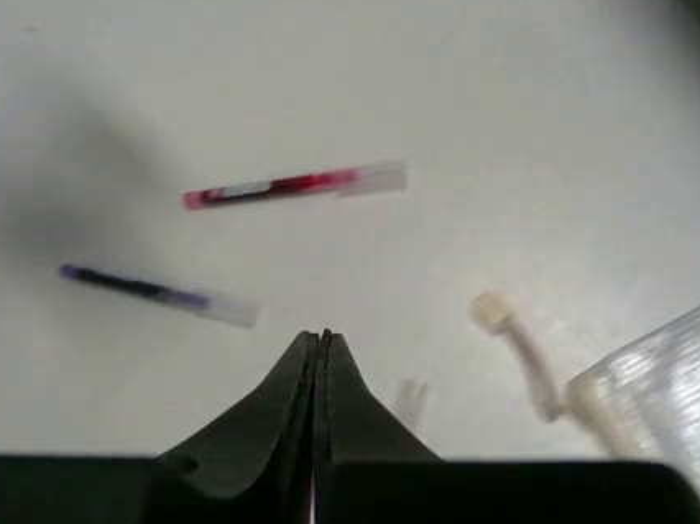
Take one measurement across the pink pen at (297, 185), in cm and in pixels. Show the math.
True span ≈ 14.4 cm
Edge pixels: (183, 197), (407, 175)
Span in pixels = √((407 - 183)² + (197 - 175)²) = 225 px
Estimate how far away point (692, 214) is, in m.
0.323
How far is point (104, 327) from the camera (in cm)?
39.9
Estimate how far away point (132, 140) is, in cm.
44.0
